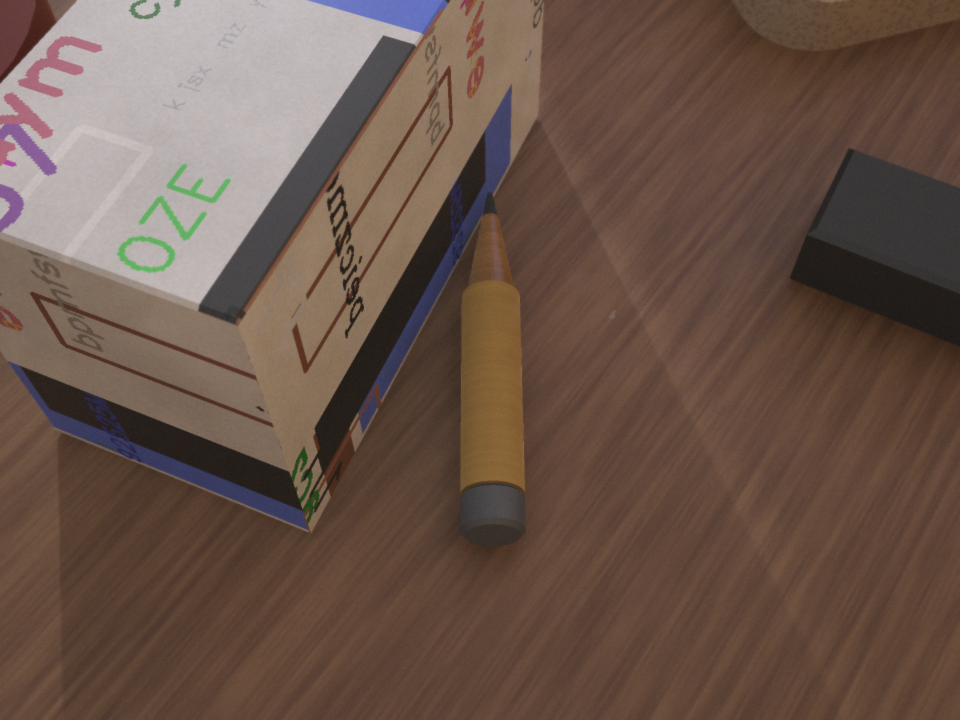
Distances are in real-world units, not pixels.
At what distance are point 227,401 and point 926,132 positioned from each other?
0.645 ft

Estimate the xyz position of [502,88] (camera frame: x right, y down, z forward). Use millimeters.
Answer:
(5, -61, 243)

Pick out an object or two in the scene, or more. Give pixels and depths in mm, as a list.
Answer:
- marker (491, 396): 223 mm

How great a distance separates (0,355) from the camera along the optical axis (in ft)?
0.804

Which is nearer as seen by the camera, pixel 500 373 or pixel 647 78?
pixel 500 373

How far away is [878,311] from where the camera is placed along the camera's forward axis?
24.7 centimetres

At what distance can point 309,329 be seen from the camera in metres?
0.183

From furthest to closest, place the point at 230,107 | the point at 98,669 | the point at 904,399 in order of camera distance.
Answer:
the point at 904,399
the point at 98,669
the point at 230,107

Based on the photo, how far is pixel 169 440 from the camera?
209 mm

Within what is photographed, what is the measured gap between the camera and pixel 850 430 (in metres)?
0.233

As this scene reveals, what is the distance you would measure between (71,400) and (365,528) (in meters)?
0.064

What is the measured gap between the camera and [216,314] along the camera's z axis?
0.516 feet

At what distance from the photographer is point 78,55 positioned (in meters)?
0.186

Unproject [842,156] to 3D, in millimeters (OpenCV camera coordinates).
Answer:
(92, -52, 275)

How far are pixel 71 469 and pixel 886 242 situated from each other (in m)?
0.182

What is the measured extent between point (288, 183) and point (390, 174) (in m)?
0.029

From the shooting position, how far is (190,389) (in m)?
0.184

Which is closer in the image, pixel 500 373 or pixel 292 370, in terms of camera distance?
pixel 292 370
